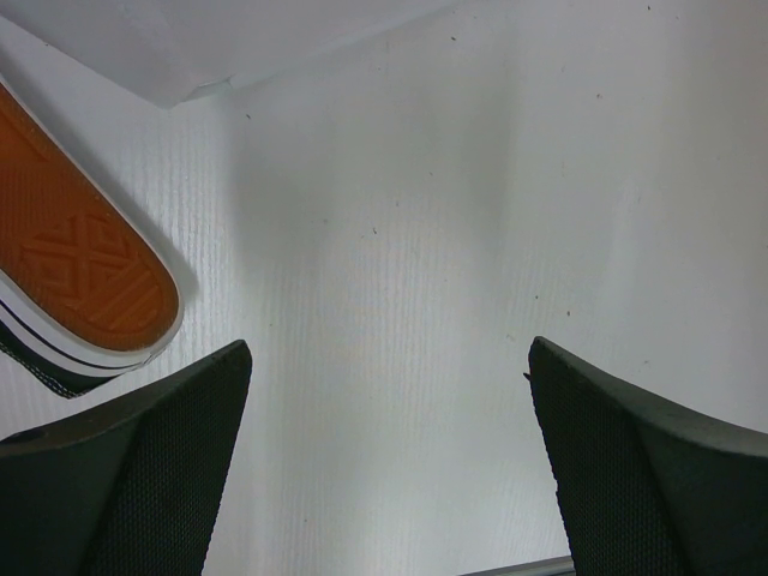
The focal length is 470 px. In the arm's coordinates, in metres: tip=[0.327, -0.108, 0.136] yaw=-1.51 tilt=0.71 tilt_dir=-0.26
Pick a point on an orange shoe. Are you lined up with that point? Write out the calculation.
Orange shoe: pixel (91, 306)
Going straight down, the gripper lands at: (331, 277)
Error right in the image: about -0.104 m
Error up in the image: about 0.004 m
Image right, in the arm's axes = (cos(yaw), sin(yaw)) = (cos(-1.51), sin(-1.51)) = (0.061, -0.998)
Image up, in the arm's axes = (-sin(yaw), cos(yaw)) = (0.998, 0.061)
Move = error right * image right + error up * image up = -0.104 * (0.061, -0.998) + 0.004 * (0.998, 0.061) = (-0.002, 0.104) m
New position = tip + move = (0.327, -0.108) + (-0.002, 0.104) = (0.325, -0.004) m
Distance to move = sqrt((-0.002)^2 + 0.104^2) = 0.104 m
Lined up (within 0.02 m)? 0.104 >= 0.02, so no
